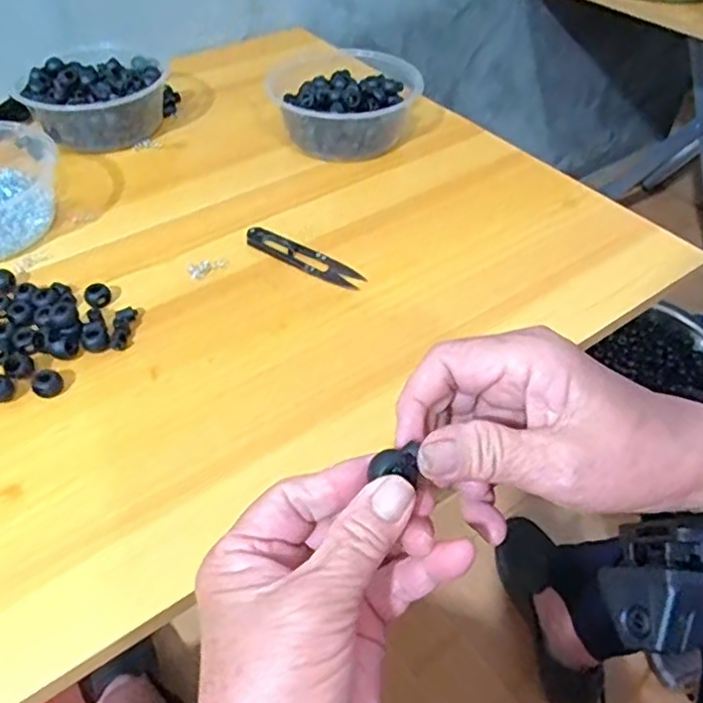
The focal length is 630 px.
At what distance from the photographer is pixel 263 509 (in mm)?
230

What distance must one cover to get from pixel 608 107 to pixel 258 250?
3.249 feet

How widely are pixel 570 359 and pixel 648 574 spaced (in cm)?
8.5

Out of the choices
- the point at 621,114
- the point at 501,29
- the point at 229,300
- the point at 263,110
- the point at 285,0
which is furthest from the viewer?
the point at 621,114

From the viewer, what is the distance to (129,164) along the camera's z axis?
1.855ft

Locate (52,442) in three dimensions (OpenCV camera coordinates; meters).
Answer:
(-0.173, 0.053, 0.366)

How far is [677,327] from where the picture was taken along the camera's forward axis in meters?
0.97

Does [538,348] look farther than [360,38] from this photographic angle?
No

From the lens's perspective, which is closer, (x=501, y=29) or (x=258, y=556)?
(x=258, y=556)

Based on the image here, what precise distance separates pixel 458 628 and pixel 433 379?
61.6cm

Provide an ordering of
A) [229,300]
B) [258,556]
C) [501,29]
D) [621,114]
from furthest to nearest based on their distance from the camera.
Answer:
[621,114], [501,29], [229,300], [258,556]

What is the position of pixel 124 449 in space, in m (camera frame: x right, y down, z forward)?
(-0.131, 0.056, 0.365)

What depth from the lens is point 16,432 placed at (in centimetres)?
36.9

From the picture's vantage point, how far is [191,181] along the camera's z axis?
55.6cm

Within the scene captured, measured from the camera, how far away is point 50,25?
2.049 ft

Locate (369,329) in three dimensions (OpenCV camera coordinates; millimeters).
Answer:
(13, -15, 434)

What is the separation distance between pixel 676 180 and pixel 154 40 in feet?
3.36

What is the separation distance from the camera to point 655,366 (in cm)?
98.6

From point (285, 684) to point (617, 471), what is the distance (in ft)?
0.40

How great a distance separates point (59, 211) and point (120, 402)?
0.22 meters

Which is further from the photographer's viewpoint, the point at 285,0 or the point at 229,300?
the point at 285,0

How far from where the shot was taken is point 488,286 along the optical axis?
0.46m

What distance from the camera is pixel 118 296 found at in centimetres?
44.6
